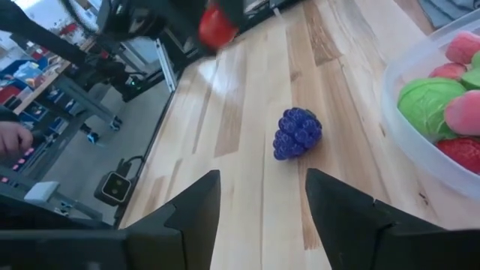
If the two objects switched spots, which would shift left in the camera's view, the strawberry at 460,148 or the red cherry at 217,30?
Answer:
the strawberry
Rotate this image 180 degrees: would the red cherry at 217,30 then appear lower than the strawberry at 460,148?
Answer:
yes
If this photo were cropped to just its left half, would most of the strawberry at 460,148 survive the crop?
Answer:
no
